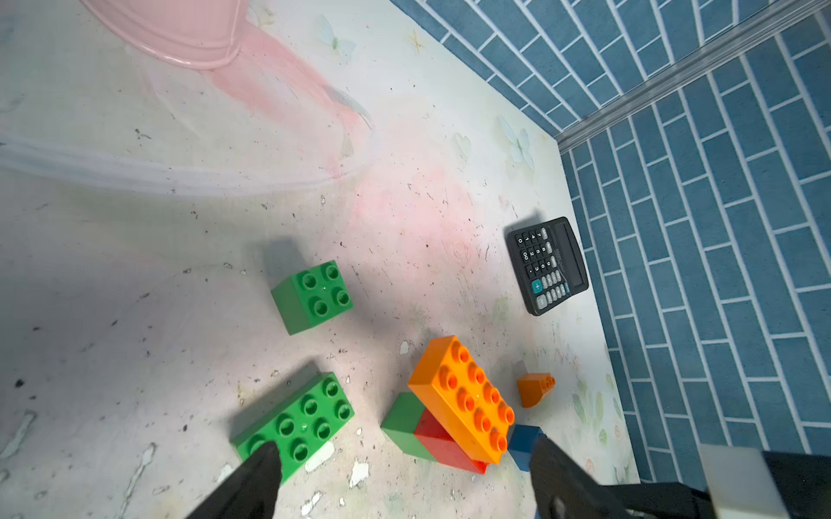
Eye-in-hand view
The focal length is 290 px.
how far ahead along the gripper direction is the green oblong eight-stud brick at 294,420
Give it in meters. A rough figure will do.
approximately 0.05 meters
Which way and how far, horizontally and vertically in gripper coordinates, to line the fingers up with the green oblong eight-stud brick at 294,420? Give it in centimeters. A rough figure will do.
left 6 centimeters, down 6 centimeters
